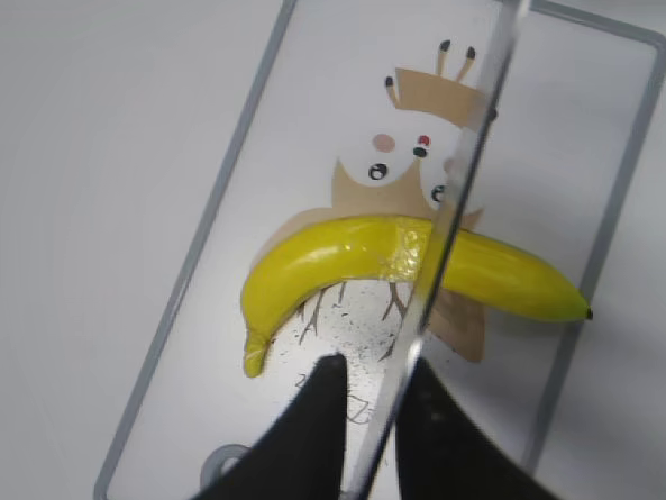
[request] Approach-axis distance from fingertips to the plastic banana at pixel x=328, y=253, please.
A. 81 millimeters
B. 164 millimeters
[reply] B
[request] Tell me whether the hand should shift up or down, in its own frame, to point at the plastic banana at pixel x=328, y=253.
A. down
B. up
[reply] A
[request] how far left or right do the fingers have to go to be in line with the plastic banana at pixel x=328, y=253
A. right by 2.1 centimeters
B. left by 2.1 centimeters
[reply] B
